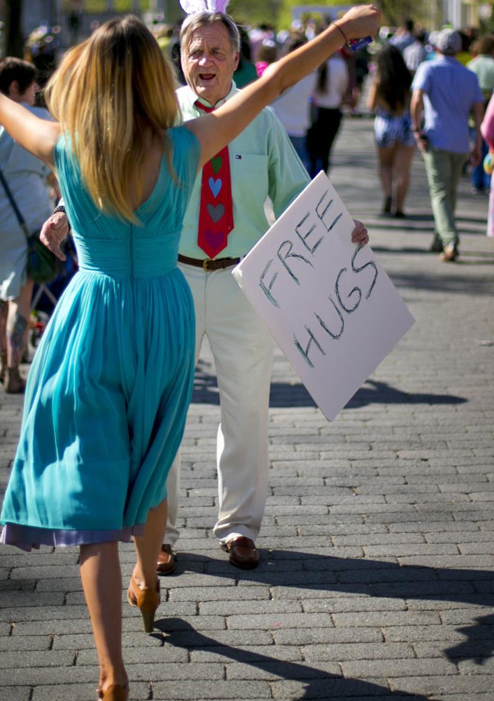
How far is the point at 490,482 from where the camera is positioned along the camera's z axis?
5.85 metres

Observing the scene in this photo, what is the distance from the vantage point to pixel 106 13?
73.8m

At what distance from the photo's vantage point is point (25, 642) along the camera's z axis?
4226 mm

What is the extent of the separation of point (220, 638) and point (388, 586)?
0.74 m

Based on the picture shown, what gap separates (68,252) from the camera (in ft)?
25.4

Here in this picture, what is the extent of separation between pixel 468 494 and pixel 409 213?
33.9 ft

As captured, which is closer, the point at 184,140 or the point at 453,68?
the point at 184,140

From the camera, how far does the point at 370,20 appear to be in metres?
3.84

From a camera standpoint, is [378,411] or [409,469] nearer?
[409,469]

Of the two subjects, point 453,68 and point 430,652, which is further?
point 453,68

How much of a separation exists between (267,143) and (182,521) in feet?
5.47

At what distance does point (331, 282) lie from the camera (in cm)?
460

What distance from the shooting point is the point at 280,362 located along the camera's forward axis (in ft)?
28.4

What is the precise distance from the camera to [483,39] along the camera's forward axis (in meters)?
15.8

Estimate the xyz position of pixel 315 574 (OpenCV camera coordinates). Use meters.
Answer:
(0.25, 0.82, 4.81)

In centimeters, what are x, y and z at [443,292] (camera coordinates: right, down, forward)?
(163, -48, 1076)

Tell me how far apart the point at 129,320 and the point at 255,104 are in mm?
697

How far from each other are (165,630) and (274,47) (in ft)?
35.0

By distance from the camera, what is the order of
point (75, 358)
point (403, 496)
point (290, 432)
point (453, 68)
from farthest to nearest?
1. point (453, 68)
2. point (290, 432)
3. point (403, 496)
4. point (75, 358)

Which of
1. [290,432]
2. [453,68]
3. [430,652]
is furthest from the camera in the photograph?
[453,68]

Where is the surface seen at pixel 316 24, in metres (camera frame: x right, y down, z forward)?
(1.49, -6.94, 27.46)

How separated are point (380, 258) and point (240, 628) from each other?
8.20 metres

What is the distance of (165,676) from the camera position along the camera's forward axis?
13.1 ft
